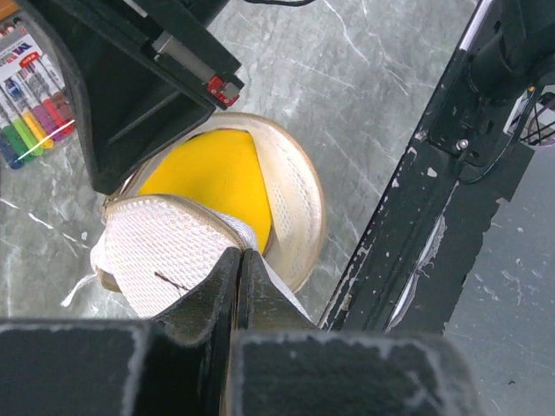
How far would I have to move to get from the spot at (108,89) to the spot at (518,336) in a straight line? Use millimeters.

Straight line: 439 mm.

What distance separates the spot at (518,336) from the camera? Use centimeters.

That's 39.7 cm.

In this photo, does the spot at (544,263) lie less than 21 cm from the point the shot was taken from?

no

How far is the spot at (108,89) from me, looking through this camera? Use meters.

About 0.161 m.

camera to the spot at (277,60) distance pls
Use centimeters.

It's roughly 42.1 cm from the lens.

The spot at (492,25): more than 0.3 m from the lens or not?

yes

